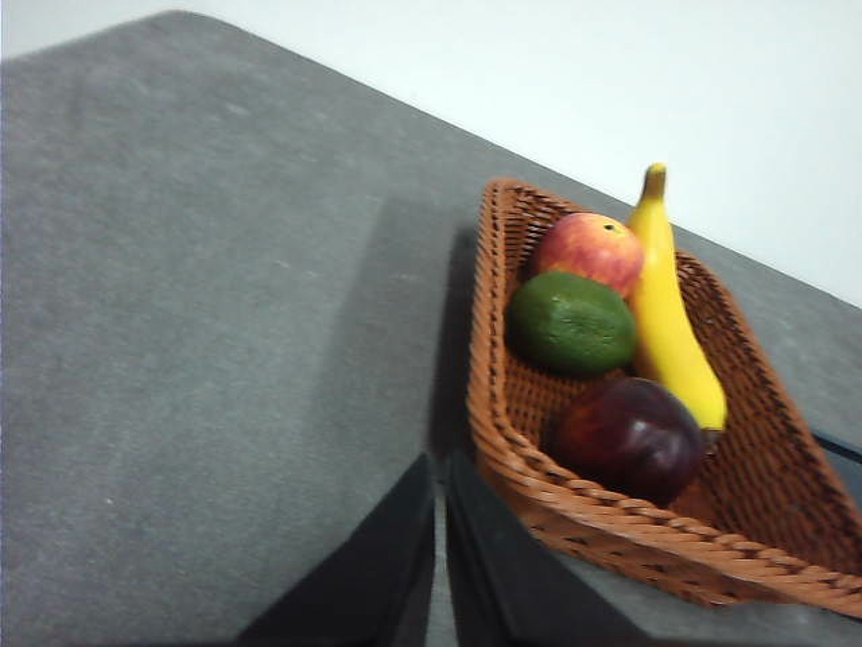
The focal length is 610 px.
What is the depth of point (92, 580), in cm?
19.1
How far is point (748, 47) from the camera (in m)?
0.64
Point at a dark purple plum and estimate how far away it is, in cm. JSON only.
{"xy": [629, 437], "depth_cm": 26.2}
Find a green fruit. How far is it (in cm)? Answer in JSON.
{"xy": [573, 322], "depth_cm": 33.5}
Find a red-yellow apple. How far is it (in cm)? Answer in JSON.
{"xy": [589, 248], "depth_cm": 38.3}
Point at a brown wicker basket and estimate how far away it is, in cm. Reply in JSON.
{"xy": [606, 518], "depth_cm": 22.0}
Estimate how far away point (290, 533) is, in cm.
23.0
